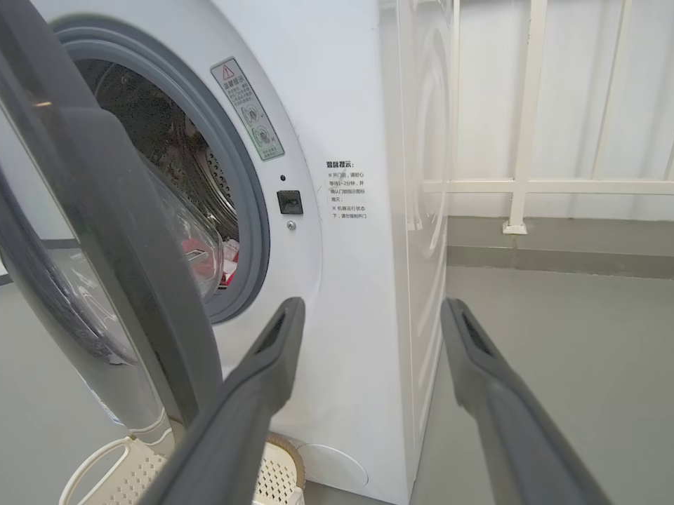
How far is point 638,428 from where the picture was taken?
1.727ft

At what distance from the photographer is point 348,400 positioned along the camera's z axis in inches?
15.30

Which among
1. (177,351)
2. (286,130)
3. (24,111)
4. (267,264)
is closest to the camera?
(24,111)

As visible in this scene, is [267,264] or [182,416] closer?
[182,416]

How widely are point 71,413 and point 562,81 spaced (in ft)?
5.257

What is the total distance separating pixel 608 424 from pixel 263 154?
70.9cm

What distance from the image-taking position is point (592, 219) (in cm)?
116.6

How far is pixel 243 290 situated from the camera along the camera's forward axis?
39.6 cm

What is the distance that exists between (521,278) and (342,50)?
39.16 inches

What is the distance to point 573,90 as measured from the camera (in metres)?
1.043

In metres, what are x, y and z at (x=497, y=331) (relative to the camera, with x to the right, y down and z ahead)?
(0.397, 0.196, 0.816)

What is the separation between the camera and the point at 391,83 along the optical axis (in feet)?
0.836

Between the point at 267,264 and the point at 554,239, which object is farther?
the point at 554,239

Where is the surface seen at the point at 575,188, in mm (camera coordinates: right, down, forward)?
(755, -206, 1052)

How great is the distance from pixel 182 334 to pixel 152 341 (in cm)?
1.5

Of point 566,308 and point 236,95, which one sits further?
point 566,308

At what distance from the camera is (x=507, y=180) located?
1.128 meters

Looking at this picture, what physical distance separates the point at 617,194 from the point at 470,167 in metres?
0.503

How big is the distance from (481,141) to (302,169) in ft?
3.547

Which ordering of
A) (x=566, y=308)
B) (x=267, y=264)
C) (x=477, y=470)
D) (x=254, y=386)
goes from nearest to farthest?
(x=254, y=386)
(x=267, y=264)
(x=477, y=470)
(x=566, y=308)

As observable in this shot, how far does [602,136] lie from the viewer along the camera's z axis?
40.04 inches

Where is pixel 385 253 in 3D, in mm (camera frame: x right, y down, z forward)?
(41, 1, 290)

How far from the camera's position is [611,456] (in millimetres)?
494
